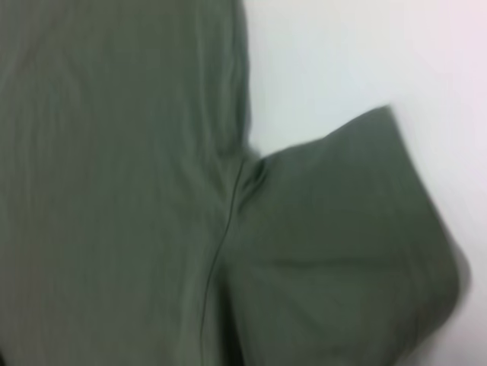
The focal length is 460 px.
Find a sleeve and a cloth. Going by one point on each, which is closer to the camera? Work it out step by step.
Sleeve: at (342, 277), depth ≈ 22.9 cm
Cloth: at (160, 244), depth ≈ 31.1 cm
Depths: 22.9 < 31.1
Answer: sleeve
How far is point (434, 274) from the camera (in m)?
0.205
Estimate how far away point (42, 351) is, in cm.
37.0
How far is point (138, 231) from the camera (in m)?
0.327
